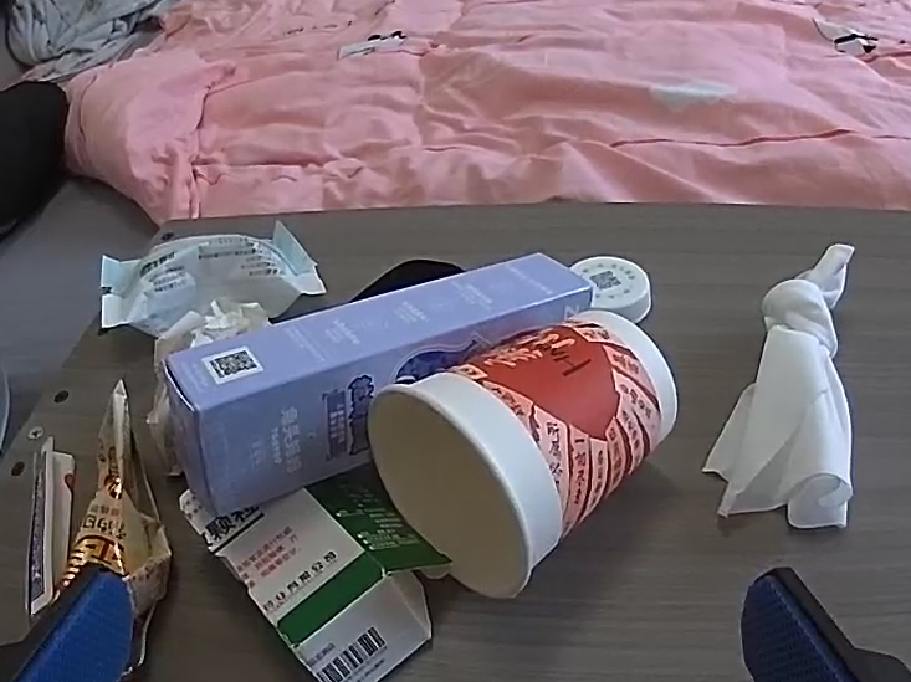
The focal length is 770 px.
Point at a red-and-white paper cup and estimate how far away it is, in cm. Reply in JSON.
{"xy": [496, 455], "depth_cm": 19.3}
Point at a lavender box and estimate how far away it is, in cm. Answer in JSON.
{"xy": [267, 409], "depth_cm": 21.7}
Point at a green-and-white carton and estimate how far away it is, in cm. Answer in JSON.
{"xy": [329, 560], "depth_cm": 21.9}
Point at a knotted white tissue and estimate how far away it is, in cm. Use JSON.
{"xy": [786, 444], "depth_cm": 23.4}
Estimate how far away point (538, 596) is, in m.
0.232
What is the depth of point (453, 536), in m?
0.226
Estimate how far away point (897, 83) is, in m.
0.639
